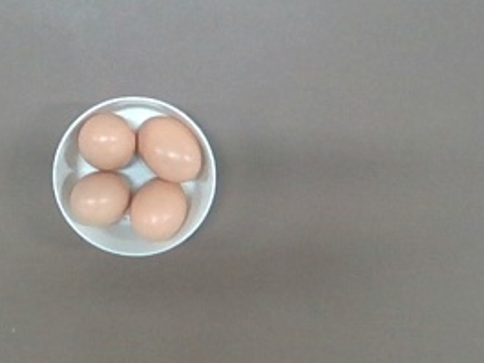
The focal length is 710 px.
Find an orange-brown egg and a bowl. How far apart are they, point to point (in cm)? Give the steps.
Orange-brown egg: at (99, 196), depth ≈ 51.8 cm
Bowl: at (115, 239), depth ≈ 53.1 cm
Offset in the image plane ≈ 3.5 cm
Depth offset = 53.1 − 51.8 = 1.3 cm
Straight-line distance = √(offset in the image plane² + depth offset²) = √(3.5² + 1.3²) = 3.7 cm
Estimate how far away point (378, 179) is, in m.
0.569
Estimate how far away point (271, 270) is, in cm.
58.1
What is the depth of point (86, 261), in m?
0.578
